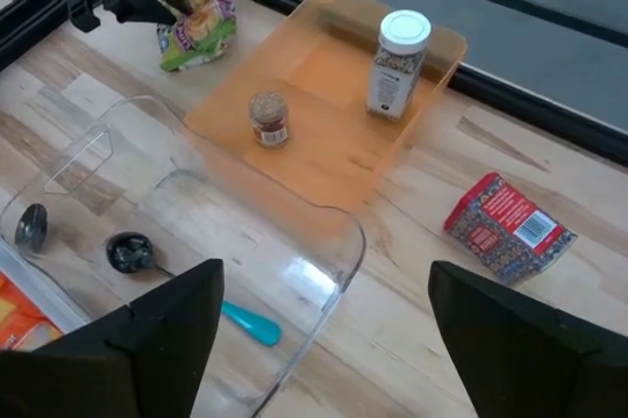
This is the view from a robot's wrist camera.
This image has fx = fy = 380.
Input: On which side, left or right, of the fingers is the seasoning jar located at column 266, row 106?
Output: left
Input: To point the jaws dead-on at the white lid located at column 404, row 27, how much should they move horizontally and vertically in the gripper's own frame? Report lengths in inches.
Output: right 3.6 in, then up 3.6 in
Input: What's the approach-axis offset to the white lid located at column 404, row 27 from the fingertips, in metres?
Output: roughly 0.284 m
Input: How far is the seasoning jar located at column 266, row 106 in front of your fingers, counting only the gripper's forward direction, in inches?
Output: roughly 12.0 in
